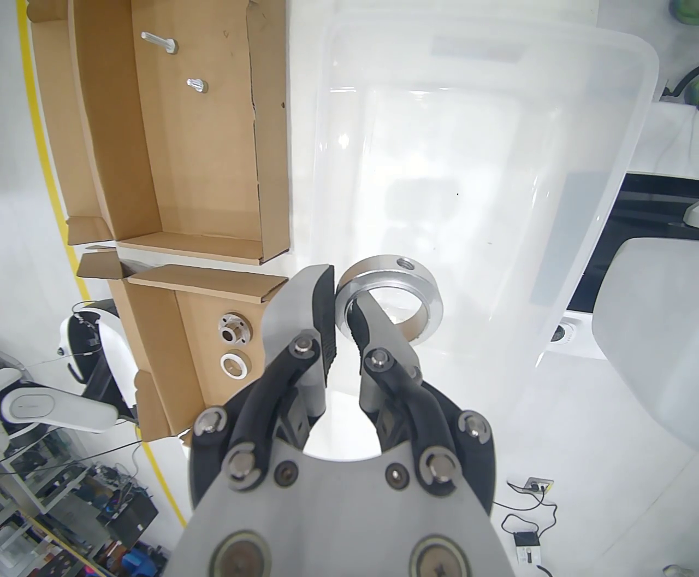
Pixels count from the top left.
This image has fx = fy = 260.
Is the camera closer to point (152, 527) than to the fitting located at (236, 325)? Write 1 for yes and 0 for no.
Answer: 0
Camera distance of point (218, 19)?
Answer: 247 mm or so.
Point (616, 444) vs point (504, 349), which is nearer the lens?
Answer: Point (504, 349).
